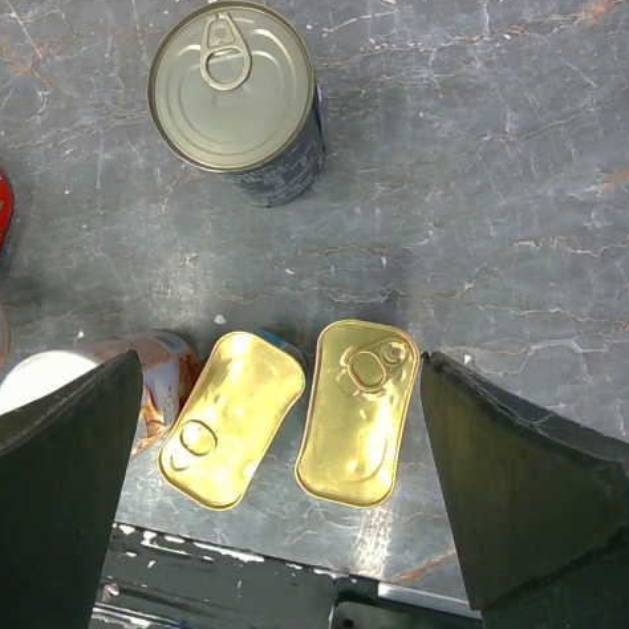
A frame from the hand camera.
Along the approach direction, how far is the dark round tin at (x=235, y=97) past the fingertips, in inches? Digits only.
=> 5.3
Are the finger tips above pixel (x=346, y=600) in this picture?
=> yes
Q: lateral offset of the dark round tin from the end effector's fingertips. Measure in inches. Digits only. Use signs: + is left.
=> 0.8
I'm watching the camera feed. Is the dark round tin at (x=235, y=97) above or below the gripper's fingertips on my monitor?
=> above
